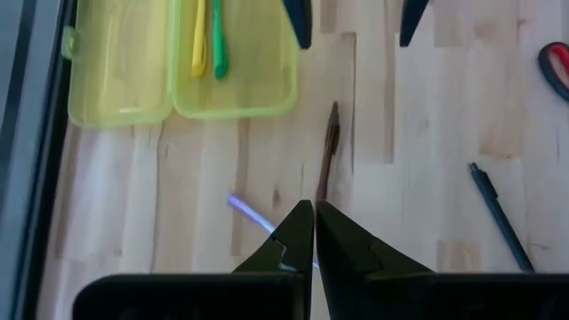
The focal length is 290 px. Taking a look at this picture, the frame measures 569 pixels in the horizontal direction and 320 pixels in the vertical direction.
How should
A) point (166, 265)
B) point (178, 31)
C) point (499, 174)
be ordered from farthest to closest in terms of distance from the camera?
point (178, 31)
point (166, 265)
point (499, 174)

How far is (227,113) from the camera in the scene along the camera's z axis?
0.309m

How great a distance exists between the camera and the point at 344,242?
71mm

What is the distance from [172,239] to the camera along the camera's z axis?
330 millimetres

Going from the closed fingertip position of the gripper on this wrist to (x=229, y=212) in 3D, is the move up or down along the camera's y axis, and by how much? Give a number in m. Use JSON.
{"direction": "down", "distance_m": 0.038}

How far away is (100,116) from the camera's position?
36.0 centimetres

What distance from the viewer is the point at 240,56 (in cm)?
34.9

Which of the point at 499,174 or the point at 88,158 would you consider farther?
the point at 88,158

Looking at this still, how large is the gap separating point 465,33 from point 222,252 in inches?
14.52

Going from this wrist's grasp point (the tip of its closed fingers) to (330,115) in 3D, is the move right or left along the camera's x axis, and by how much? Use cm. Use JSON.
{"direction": "right", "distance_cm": 3.9}

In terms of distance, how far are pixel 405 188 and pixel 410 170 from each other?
0.82 inches

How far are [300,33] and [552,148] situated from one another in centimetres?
31.5

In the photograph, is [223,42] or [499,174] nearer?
[499,174]

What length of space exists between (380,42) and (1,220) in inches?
19.65

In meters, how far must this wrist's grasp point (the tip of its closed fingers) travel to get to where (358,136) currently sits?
0.228

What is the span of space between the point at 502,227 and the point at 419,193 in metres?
0.085

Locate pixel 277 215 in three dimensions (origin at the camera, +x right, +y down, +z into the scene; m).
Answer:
(-0.010, 0.059, 0.320)

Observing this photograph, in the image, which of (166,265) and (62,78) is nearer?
(166,265)

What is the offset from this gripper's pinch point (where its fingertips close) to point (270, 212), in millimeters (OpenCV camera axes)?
(-28, 36, 212)

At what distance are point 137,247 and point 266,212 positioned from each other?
0.158m

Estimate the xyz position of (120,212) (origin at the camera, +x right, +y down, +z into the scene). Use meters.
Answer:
(-0.199, 0.059, 0.341)

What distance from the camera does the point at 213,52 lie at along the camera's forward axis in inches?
13.85

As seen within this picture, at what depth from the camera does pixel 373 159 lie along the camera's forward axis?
31.6cm

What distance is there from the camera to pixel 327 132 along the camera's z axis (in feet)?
1.067

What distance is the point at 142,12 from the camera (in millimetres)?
373

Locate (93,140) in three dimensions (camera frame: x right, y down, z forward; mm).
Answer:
(-242, -28, 358)

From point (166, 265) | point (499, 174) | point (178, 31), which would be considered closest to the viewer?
point (499, 174)
